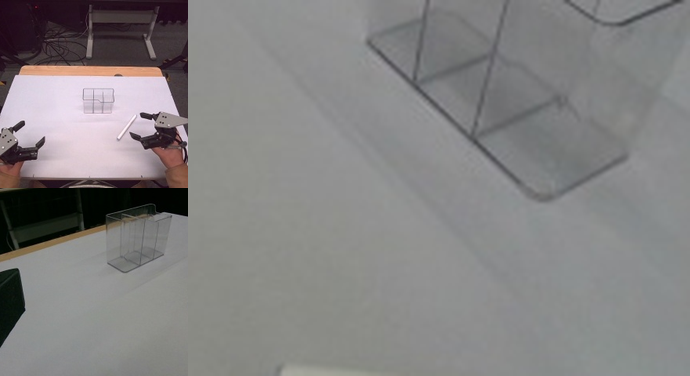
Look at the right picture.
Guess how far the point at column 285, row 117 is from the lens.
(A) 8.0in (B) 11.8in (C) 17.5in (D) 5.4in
B
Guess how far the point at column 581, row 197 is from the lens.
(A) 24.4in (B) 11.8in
B
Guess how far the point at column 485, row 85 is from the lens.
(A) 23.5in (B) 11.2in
B
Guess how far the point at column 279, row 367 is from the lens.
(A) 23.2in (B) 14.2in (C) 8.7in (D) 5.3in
C
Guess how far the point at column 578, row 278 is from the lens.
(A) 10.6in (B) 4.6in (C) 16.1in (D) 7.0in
A
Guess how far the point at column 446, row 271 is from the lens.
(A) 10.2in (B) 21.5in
A
